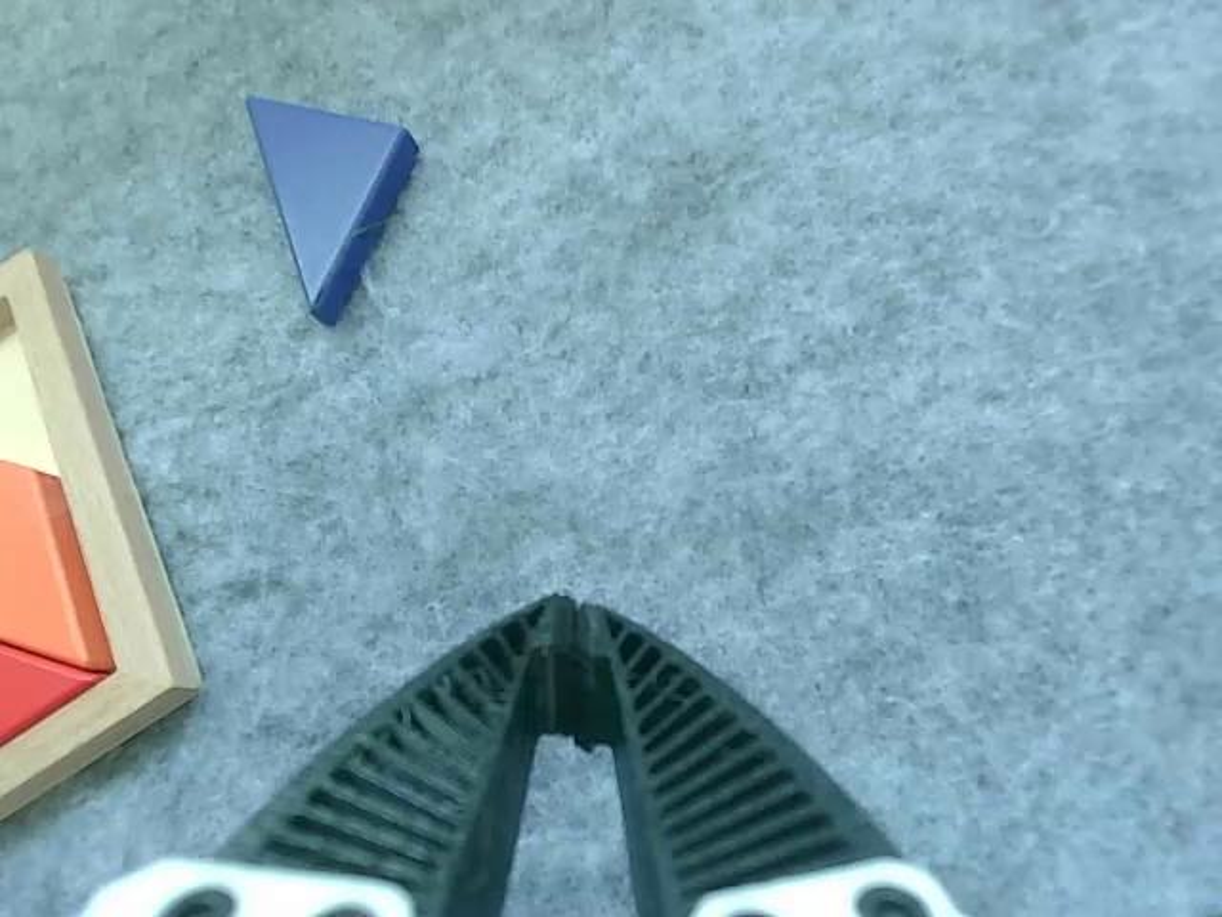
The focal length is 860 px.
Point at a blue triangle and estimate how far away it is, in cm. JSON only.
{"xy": [337, 170], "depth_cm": 19.1}
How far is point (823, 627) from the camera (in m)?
0.147
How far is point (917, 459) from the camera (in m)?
0.152
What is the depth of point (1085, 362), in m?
0.150
